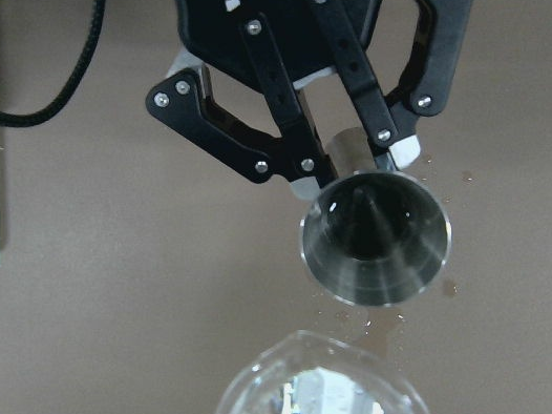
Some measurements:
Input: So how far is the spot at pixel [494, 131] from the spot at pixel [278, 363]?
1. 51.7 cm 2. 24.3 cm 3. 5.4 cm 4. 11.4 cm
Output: 2
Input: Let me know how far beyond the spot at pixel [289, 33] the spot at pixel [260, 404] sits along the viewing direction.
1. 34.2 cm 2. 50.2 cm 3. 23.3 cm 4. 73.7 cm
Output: 3
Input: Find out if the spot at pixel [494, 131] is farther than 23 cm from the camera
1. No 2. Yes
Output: 2
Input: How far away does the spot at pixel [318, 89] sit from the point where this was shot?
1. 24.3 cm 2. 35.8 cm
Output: 2
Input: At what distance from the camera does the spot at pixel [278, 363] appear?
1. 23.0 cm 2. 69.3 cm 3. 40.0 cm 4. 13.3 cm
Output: 3
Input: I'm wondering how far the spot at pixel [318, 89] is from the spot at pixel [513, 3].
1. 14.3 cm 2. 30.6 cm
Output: 1
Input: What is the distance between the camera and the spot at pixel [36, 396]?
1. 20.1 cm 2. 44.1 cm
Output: 2
